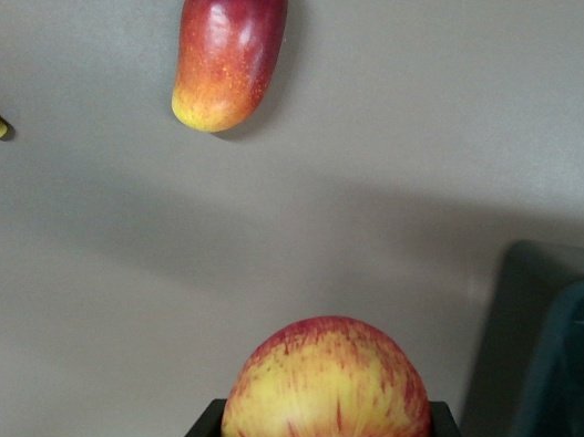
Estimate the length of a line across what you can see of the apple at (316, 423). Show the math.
Physical size ≈ 6.4 cm
Edges: (222, 423), (430, 423)
Size in pixels = 430 - 222 = 208 px
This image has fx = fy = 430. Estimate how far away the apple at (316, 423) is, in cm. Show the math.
Distance from the camera = focal length * physical size / size in pixels = 430 * 6.4 / 208 = 13.2 cm
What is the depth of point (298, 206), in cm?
36.3
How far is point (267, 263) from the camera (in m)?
0.378
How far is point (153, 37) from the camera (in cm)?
32.7
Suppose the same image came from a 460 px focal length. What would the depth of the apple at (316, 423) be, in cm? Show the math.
Distance from the camera = focal length * physical size / size in pixels = 460 * 6.4 / 208 = 14.2 cm
